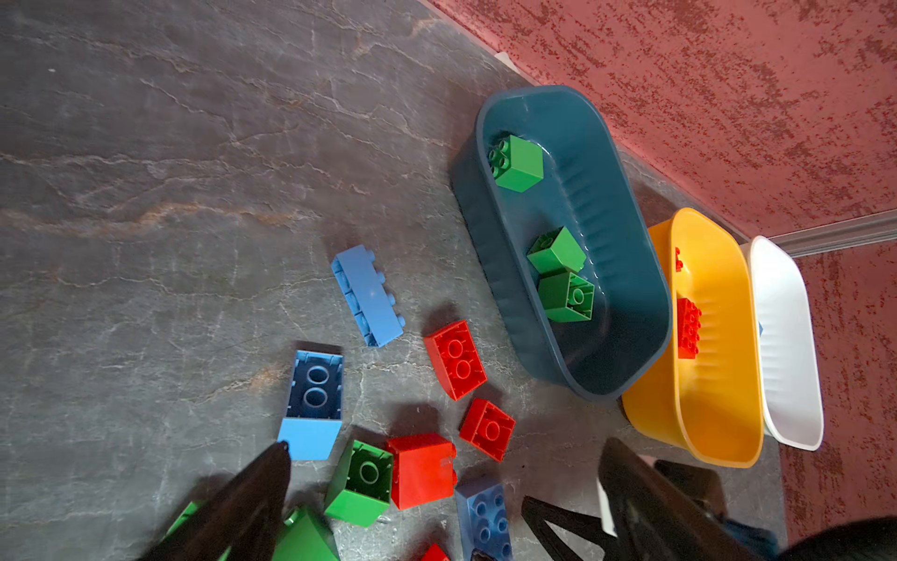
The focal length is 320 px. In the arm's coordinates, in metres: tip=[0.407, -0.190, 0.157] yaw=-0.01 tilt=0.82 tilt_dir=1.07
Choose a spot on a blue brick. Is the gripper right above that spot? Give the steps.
Blue brick: pixel (359, 281)
Where the gripper would land: (347, 402)
Error right in the picture ≈ -0.003 m
Error up in the picture ≈ 0.074 m
Picture right, in the arm's axes = (cos(yaw), sin(yaw)) = (cos(-0.01), sin(-0.01)) = (1.000, -0.010)
Picture up, in the arm's axes = (-sin(yaw), cos(yaw)) = (0.010, 1.000)
Move = error right · picture right + error up · picture up = -0.003 · (1.000, -0.010) + 0.074 · (0.010, 1.000) = (-0.002, 0.074) m
New position = tip + move = (0.407, -0.190) + (-0.002, 0.074) = (0.405, -0.116) m
Distance to move = √((-0.002)² + 0.074²) = 0.074 m
Lined up (within 0.02 m)? 0.074 ≥ 0.02, so no
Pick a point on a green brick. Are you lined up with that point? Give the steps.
Green brick: pixel (359, 489)
Where the gripper would land: (347, 402)
Error right in the picture ≈ 0.007 m
Error up in the picture ≈ -0.047 m
Picture right, in the arm's axes = (cos(yaw), sin(yaw)) = (cos(-0.01), sin(-0.01)) = (1.000, -0.010)
Picture up, in the arm's axes = (-sin(yaw), cos(yaw)) = (0.010, 1.000)
Move = error right · picture right + error up · picture up = 0.007 · (1.000, -0.010) + (-0.047) · (0.010, 1.000) = (0.007, -0.047) m
New position = tip + move = (0.407, -0.190) + (0.007, -0.047) = (0.414, -0.237) m
Distance to move = √(0.007² + (-0.047)²) = 0.048 m
Lined up (within 0.02 m)? 0.048 ≥ 0.02, so no
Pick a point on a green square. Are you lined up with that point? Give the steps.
Green square: pixel (556, 254)
Where the gripper would land: (347, 402)
Error right in the picture ≈ 0.171 m
Error up in the picture ≈ 0.114 m
Picture right, in the arm's axes = (cos(yaw), sin(yaw)) = (cos(-0.01), sin(-0.01)) = (1.000, -0.010)
Picture up, in the arm's axes = (-sin(yaw), cos(yaw)) = (0.010, 1.000)
Move = error right · picture right + error up · picture up = 0.171 · (1.000, -0.010) + 0.114 · (0.010, 1.000) = (0.172, 0.112) m
New position = tip + move = (0.407, -0.190) + (0.172, 0.112) = (0.579, -0.078) m
Distance to move = √(0.172² + 0.112²) = 0.205 m
Lined up (within 0.02 m)? 0.205 ≥ 0.02, so no
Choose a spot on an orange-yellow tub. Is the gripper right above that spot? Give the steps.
Orange-yellow tub: pixel (693, 404)
Where the gripper would land: (347, 402)
Error right in the picture ≈ 0.420 m
Error up in the picture ≈ -0.027 m
Picture right, in the arm's axes = (cos(yaw), sin(yaw)) = (cos(-0.01), sin(-0.01)) = (1.000, -0.010)
Picture up, in the arm's axes = (-sin(yaw), cos(yaw)) = (0.010, 1.000)
Move = error right · picture right + error up · picture up = 0.420 · (1.000, -0.010) + (-0.027) · (0.010, 1.000) = (0.420, -0.031) m
New position = tip + move = (0.407, -0.190) + (0.420, -0.031) = (0.827, -0.221) m
Distance to move = √(0.420² + (-0.031)²) = 0.421 m
Lined up (within 0.02 m)? 0.421 ≥ 0.02, so no
